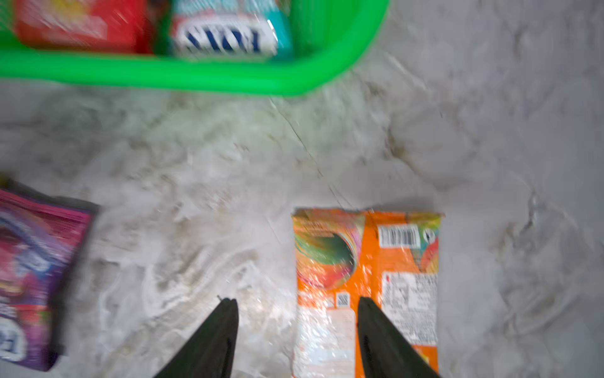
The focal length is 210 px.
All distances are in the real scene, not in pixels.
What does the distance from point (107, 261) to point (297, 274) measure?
0.21m

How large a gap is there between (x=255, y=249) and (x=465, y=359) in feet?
0.73

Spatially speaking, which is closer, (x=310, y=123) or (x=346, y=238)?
(x=346, y=238)

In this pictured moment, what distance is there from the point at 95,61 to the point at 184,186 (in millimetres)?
118

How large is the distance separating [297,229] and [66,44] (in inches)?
10.07

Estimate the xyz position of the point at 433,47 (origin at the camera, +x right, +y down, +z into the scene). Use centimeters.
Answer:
(13.6, -13.2, 21.3)

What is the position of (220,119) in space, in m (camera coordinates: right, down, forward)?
(-0.082, -0.068, 0.228)

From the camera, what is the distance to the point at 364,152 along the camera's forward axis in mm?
214

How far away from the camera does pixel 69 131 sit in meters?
0.24

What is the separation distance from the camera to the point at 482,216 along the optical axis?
20.3 cm

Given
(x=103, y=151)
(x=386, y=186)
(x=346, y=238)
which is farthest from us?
(x=103, y=151)

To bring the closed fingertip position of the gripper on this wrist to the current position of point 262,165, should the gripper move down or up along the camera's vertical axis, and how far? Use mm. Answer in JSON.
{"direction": "up", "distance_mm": 73}

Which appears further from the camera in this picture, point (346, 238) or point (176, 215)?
point (176, 215)

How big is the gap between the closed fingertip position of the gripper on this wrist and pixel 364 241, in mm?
109

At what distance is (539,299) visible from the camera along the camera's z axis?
19.6 cm

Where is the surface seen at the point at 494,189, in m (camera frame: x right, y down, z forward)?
(0.189, 0.001, 0.203)

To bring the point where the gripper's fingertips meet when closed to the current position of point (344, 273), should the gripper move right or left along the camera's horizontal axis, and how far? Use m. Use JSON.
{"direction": "right", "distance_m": 0.040}

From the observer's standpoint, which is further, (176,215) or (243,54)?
(176,215)

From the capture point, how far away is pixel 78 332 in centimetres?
23.0

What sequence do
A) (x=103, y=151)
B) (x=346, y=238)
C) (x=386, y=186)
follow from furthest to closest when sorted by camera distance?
(x=103, y=151) → (x=386, y=186) → (x=346, y=238)

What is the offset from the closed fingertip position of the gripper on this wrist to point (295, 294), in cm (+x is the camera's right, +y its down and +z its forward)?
(-0.2, 4.9, 11.8)

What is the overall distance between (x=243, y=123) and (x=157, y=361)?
0.25 metres

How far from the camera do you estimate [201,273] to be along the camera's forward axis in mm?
222

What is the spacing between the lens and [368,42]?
0.12m

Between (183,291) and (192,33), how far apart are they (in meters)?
0.24

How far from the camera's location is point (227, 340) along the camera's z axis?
0.08 meters

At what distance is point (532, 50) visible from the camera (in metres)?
0.20
